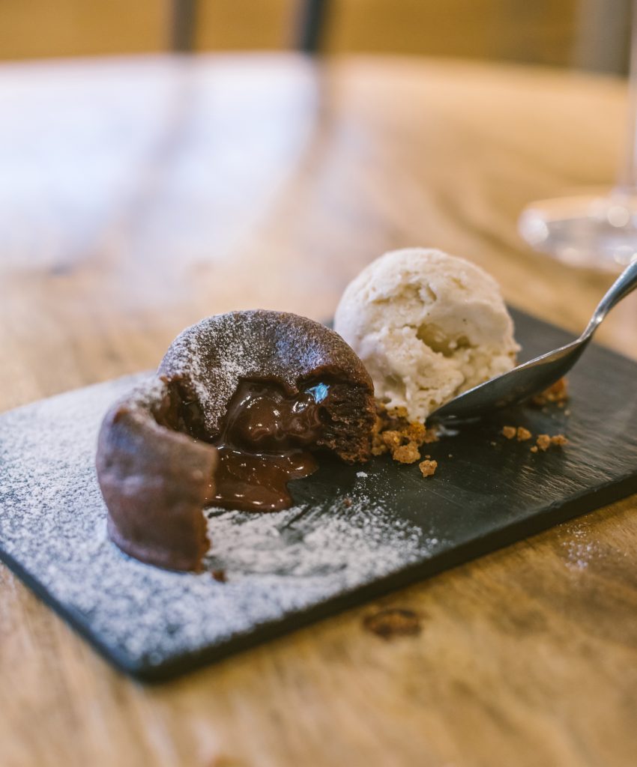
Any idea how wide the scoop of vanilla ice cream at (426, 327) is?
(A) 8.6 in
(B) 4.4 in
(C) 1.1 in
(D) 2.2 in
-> (D) 2.2 in
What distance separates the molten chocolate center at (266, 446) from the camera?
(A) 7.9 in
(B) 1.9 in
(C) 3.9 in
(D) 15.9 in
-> (D) 15.9 in
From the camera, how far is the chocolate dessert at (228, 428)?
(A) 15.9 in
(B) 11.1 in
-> (A) 15.9 in
